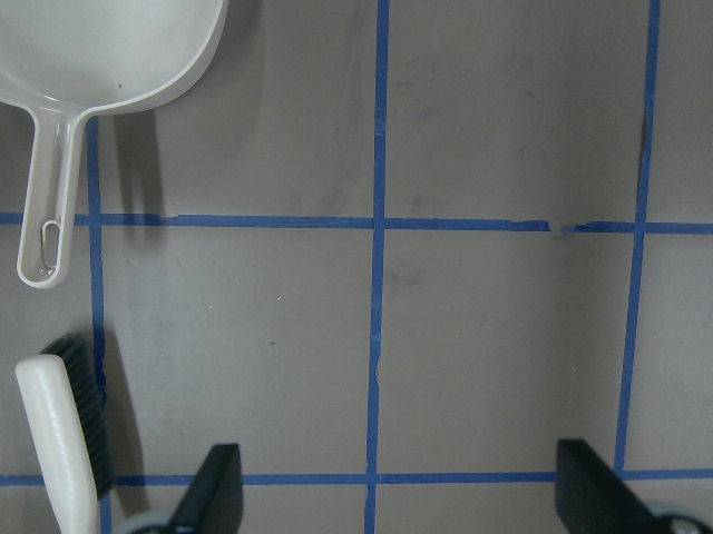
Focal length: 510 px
how far is the dustpan handle at pixel (x=48, y=221) off the gripper line vertically in the hand cam
Tell me briefly.
=> Nudge it 7.1 centimeters up.
Along the approach direction, how far is the brush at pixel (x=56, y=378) past the fingertips? Tell me briefly.
=> It's 23.7 centimeters.
At what distance from the camera does the dustpan handle at pixel (x=48, y=221) appear? Tell me briefly.
=> Roughly 36.6 centimeters.
Which direction, left or right, aligns the end effector with the dustpan handle at pixel (x=48, y=221)? Tell me briefly.
=> Left.
Relative to my fingertips, how far to the side is the brush? Tell me briefly.
=> That's 24.8 centimeters left.
